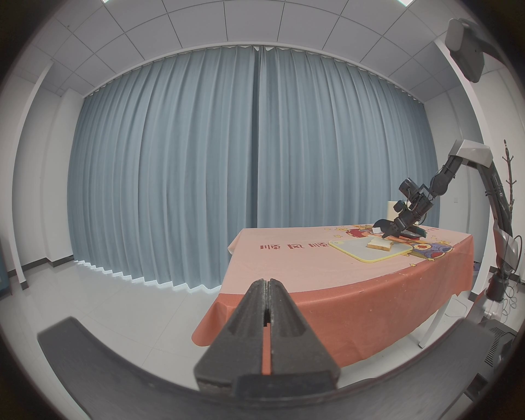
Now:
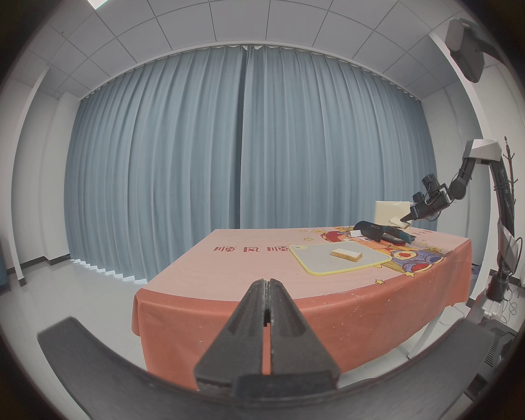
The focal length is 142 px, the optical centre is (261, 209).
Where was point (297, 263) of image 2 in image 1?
[345, 255]
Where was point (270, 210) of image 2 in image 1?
[286, 209]
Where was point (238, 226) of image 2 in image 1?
[256, 226]
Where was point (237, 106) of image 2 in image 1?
[252, 107]
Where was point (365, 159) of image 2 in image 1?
[373, 160]
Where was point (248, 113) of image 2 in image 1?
[263, 114]
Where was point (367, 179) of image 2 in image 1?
[375, 180]
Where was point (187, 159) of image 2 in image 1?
[202, 158]
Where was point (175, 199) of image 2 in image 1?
[190, 199]
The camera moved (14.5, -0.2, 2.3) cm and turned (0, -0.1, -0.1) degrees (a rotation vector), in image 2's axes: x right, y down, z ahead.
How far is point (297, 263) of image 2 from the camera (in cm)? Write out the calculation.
Same point in image 1: (345, 255)
Lens distortion: too large to triangulate
Depth: about 32.5 cm
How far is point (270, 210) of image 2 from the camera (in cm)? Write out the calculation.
Same point in image 1: (286, 209)
Lens distortion: small
With the camera's turn undone = (286, 209) rotated by (0, 0.1, 0.1) degrees = (286, 209)
Shift in x = 286 - 270 = 16 px
Pixels from centre = 286 - 261 = 25 px
Depth = (focal length * move right - pixels from centre * move ahead) / shift = (142 * 14.5 - 25 * 2.3) / 16 = (2059 - 57.5) / 16 = 2001.5 / 16 = 125.1 cm
